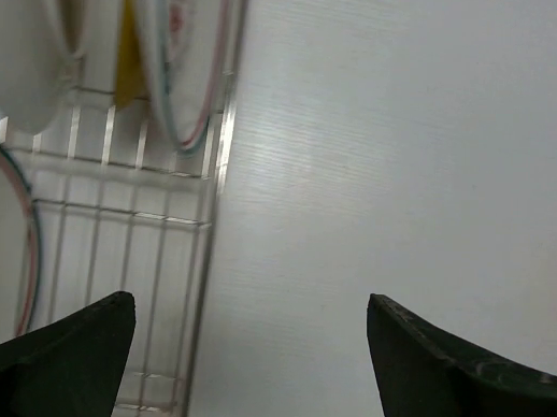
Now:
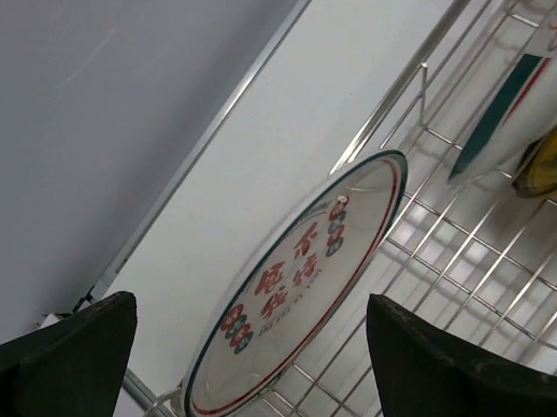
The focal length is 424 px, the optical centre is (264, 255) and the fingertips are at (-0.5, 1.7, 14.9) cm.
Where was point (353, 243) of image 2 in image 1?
[5, 221]
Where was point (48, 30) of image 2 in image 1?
out of view
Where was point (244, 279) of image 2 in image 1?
out of view
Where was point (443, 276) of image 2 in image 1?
[101, 208]
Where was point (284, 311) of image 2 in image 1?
out of view
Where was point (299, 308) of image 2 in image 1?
out of view
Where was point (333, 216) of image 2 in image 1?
out of view
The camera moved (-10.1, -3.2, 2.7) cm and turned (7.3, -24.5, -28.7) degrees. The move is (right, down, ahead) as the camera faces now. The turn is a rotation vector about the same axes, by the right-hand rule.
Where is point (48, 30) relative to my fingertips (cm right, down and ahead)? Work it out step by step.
Same point in image 1: out of view, so can't triangulate
Estimated depth ≈ 28.9 cm
Right of the camera ≈ -14.9 cm
Down from the camera ≈ -15.6 cm
Offset = (right, down, depth) - fingertips = (-14.9, -15.6, 28.9) - (-0.5, 1.7, 14.9) = (-14.4, -17.3, 14.0) cm
Would the fingertips close on that exact spot? no
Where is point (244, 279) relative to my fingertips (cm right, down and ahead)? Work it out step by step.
Same point in image 1: out of view, so can't triangulate
Estimated depth ≈ 20.2 cm
Right of the camera = (x - centre x) · depth / focal length = (244 - 264) · 20.2 / 424 = -1.0 cm
Down from the camera = (y - centre y) · depth / focal length = (279 - 255) · 20.2 / 424 = 1.1 cm
Offset = (right, down, depth) - fingertips = (-1.0, 1.1, 20.2) - (-0.5, 1.7, 14.9) = (-0.5, -0.6, 5.3) cm
Would the fingertips close on that exact spot? no
